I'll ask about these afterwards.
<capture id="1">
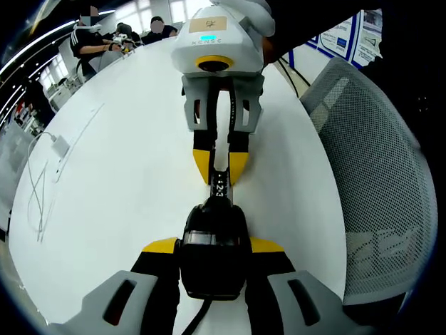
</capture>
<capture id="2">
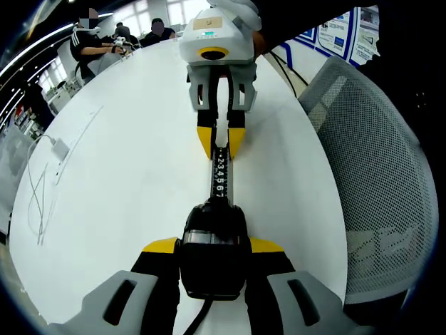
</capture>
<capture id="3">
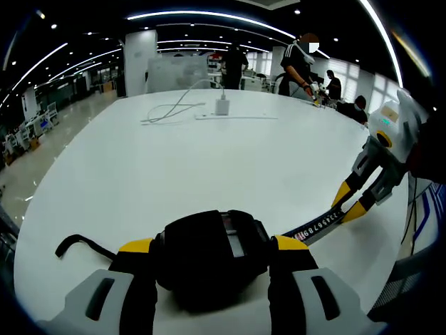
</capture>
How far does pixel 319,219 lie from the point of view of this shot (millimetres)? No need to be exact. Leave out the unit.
163
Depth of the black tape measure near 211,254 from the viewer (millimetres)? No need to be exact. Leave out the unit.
70
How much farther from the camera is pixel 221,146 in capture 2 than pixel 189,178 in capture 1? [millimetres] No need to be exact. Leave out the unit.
33
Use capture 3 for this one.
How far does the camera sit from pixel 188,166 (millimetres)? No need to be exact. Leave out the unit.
254
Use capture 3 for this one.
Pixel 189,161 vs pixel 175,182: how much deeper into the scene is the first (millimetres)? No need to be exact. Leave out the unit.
46
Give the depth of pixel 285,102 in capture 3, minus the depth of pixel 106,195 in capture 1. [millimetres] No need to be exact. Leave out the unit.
683
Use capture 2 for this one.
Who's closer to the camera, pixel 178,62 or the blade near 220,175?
blade near 220,175
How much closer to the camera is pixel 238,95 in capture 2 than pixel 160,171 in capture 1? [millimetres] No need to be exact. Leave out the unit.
37
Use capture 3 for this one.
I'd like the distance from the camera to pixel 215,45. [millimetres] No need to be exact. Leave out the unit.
4674
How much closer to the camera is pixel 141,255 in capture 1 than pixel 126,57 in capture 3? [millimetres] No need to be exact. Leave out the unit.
2339
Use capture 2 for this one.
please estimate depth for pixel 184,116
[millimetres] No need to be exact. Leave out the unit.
278
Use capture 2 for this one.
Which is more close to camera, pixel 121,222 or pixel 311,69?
pixel 121,222
